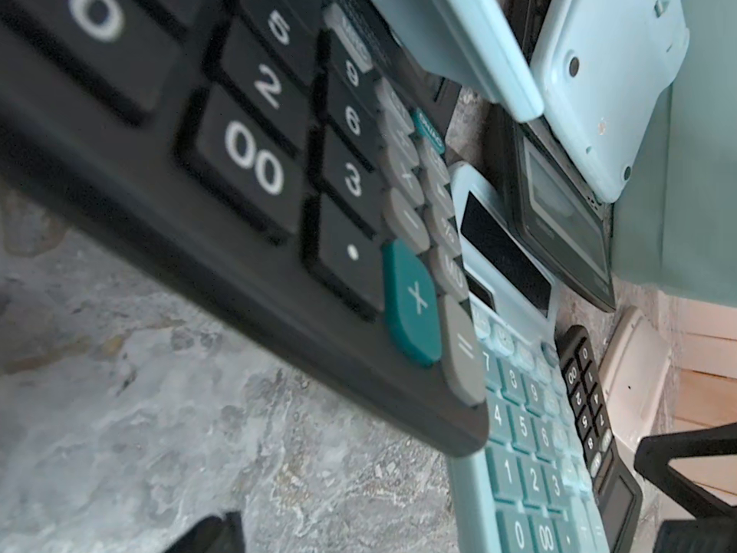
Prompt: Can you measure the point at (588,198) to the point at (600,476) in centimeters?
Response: 17.7 cm

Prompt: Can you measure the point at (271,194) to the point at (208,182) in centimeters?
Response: 0.9 cm

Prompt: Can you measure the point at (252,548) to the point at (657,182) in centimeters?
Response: 25.6 cm

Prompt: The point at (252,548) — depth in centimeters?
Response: 16.9 cm

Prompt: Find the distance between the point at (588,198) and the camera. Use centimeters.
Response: 27.4 cm

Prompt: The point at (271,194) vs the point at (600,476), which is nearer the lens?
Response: the point at (271,194)

